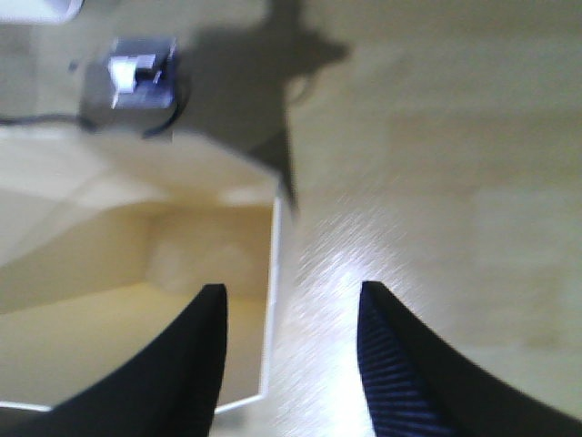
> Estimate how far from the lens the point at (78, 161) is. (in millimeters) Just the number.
405
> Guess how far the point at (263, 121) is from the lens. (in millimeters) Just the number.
805
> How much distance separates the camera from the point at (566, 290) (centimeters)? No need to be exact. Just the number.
73
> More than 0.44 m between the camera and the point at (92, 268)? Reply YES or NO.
YES
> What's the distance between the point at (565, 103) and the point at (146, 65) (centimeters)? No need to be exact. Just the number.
71
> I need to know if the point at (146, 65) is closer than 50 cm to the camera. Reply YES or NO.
NO
